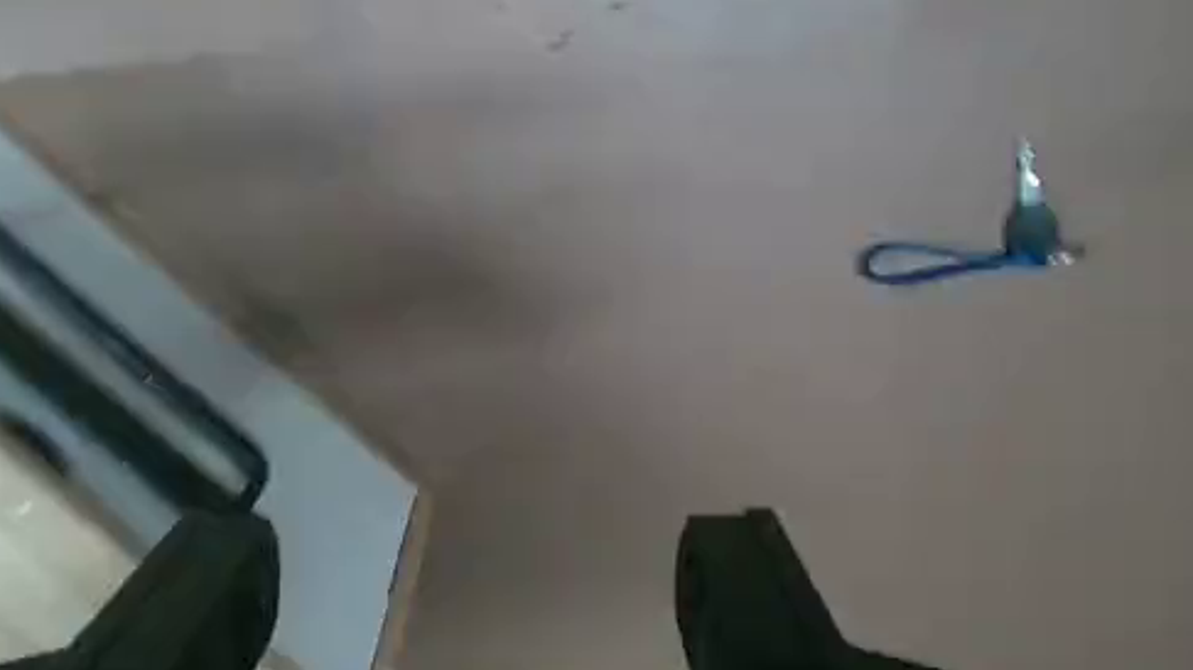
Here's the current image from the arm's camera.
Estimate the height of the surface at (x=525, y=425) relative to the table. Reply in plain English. Its height is 0.0 inches.
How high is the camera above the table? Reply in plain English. It's 20.2 inches up.
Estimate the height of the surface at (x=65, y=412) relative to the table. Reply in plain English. Its height is 6.7 inches.
